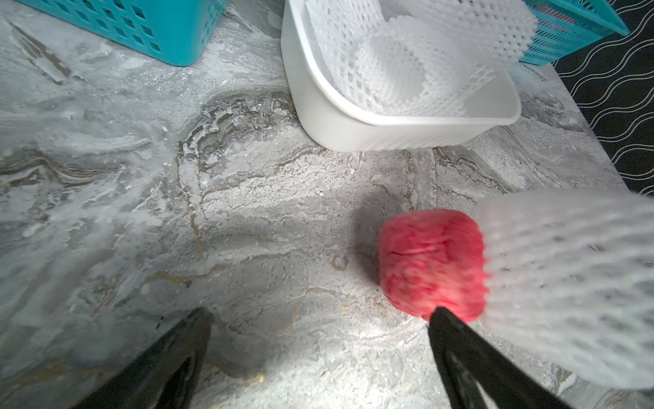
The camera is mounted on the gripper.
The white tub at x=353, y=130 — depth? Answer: ~16.7 centimeters.
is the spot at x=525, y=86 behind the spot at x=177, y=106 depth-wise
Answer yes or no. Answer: Yes.
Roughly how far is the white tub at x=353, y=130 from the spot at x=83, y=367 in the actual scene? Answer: ~19.4 centimeters.
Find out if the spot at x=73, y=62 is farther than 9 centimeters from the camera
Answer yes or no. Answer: Yes.
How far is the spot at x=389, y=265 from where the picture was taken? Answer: ~15.0 centimeters.
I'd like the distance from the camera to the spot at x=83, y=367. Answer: ~11.1 centimeters.
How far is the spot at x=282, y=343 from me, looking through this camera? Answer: ~14.6 centimeters.
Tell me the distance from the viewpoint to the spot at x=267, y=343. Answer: ~14.3 centimeters.
